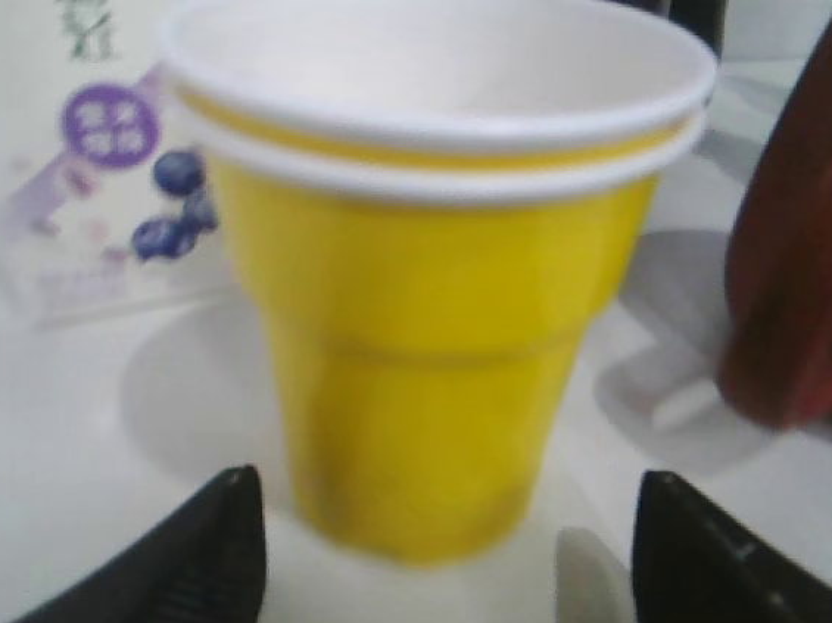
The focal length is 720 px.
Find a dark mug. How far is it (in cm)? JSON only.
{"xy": [815, 254], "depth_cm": 11.8}
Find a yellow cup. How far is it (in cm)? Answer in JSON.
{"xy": [432, 239], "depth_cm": 8.1}
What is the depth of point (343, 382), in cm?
10.1
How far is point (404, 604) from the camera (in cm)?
11.8
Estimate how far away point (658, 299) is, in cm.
20.3
